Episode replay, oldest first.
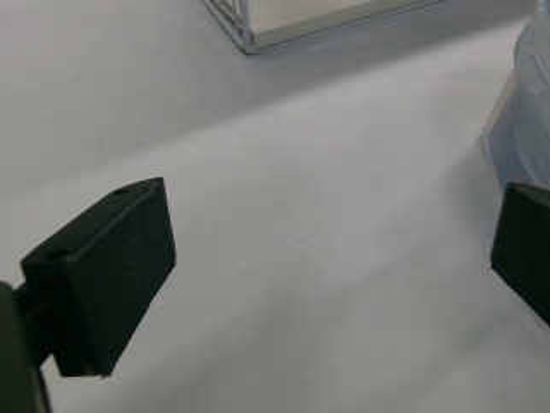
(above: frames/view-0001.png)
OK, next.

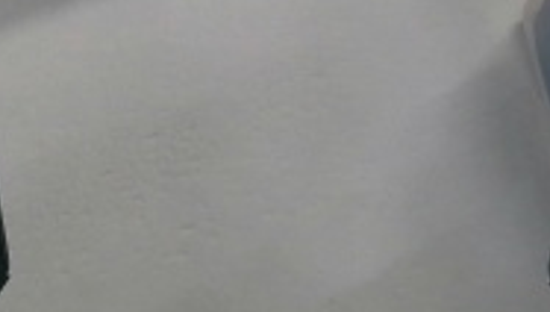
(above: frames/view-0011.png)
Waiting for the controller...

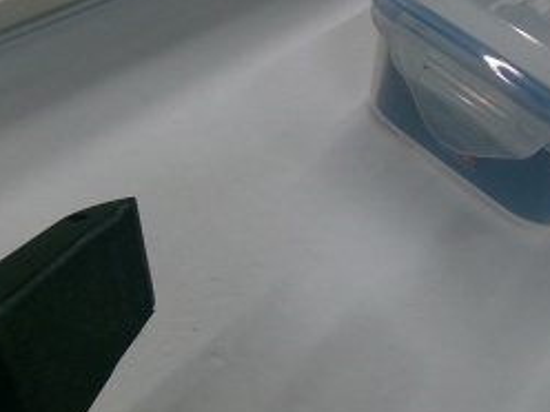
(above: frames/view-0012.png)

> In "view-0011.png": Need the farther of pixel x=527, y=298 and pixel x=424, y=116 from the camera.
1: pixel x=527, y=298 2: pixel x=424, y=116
2
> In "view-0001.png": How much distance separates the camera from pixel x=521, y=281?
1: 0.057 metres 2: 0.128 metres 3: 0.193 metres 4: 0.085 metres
4
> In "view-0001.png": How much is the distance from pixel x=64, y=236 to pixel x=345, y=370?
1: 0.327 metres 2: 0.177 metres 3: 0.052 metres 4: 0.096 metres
4
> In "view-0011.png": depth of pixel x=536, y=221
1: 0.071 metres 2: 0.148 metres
2
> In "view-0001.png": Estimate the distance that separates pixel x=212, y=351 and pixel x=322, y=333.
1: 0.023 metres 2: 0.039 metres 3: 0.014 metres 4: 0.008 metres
2
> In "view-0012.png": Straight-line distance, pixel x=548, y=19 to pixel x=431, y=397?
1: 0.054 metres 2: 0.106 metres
2
